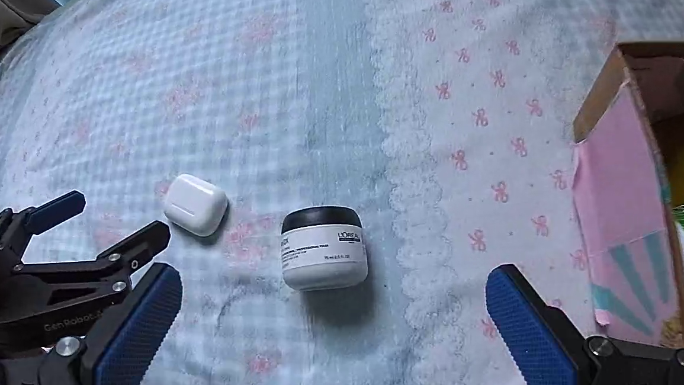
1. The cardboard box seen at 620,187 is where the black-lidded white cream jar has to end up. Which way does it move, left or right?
Right.
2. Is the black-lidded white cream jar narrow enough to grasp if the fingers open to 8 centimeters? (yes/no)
Yes.
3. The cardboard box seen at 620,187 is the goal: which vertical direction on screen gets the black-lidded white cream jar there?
Up.
